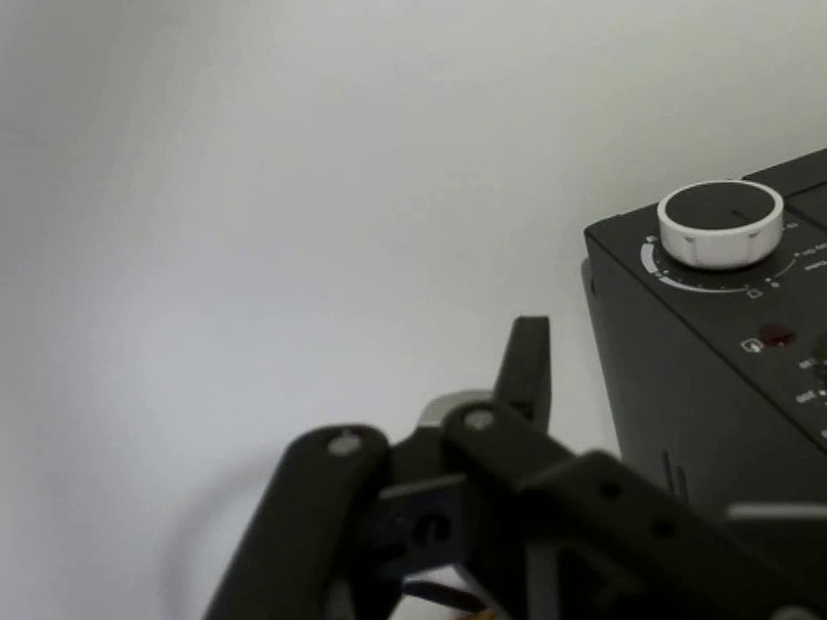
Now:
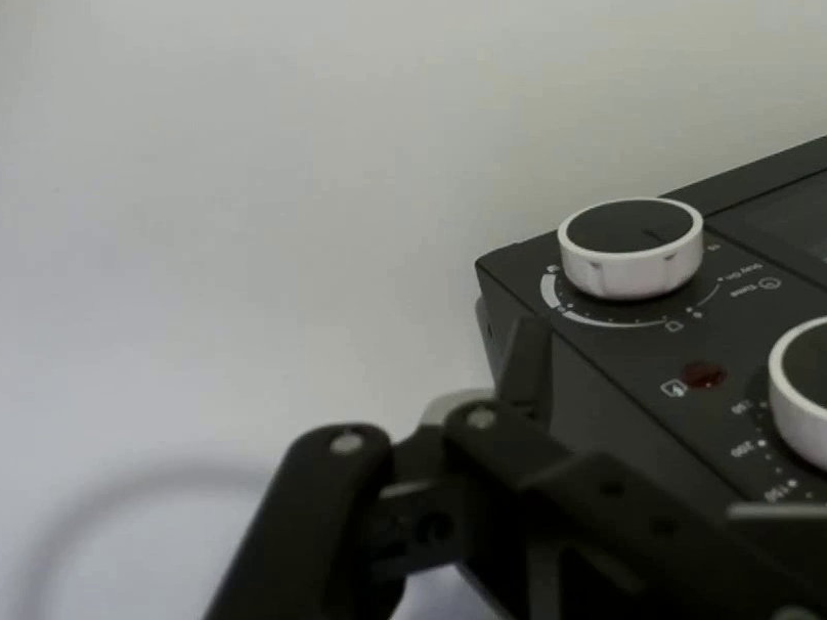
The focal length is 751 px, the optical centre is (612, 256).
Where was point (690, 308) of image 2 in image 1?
[769, 279]
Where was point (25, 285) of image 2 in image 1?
[238, 239]
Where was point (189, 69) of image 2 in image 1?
[362, 66]
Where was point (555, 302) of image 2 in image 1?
[653, 268]
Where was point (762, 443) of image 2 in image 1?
[822, 393]
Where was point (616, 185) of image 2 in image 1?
[709, 164]
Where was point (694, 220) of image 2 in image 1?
[776, 202]
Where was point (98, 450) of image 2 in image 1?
[287, 370]
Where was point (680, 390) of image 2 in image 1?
[756, 347]
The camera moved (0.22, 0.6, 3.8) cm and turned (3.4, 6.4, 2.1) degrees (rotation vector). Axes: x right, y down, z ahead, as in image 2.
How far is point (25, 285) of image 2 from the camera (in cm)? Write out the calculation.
In image 1: (238, 239)
Lens distortion: small
Corrected for the turn = (238, 239) rotated by (-3.4, -6.4, -2.1) degrees = (127, 300)
Shift in x = 127 - 25 = 102 px
Pixels from centre = 127 - 612 = -485 px
Depth = (focal length * move right - pixels from centre * move ahead) / shift = (751 * 0.22 - (-485) * 3.8) / 102 = (165.22 - (-1843)) / 102 = 2008.22 / 102 = 19.7 cm
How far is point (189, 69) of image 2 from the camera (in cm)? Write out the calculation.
In image 1: (362, 66)
Lens distortion: small
Corrected for the turn = (362, 66) rotated by (-3.4, -6.4, -2.1) degrees = (262, 116)
Shift in x = 262 - 189 = 73 px
Pixels from centre = 262 - 612 = -350 px
Depth = (focal length * move right - pixels from centre * move ahead) / shift = (751 * 0.22 - (-350) * 3.8) / 73 = (165.22 - (-1330)) / 73 = 1495.22 / 73 = 20.5 cm
